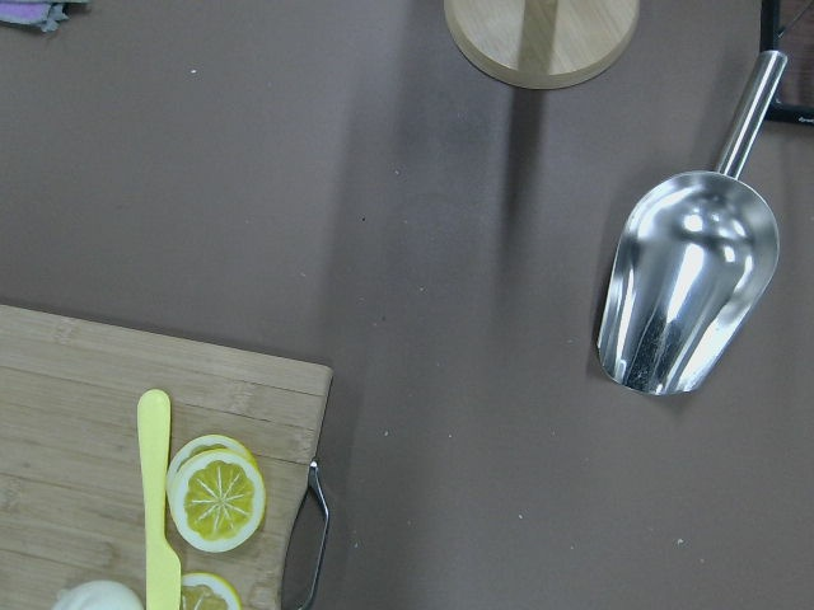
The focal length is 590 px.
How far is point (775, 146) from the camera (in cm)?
43.3
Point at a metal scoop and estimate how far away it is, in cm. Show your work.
Location: (696, 253)
Opposite edges: (653, 189), (774, 264)
Span in the image = √((774 - 653)² + (264 - 189)²) = 142 px
Physical span ≈ 8.9 cm
Distance = focal length × physical span / span in the image = 590 × 8.9 / 142 = 37.0 cm
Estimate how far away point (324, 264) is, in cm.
42.6
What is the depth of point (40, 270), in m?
0.431
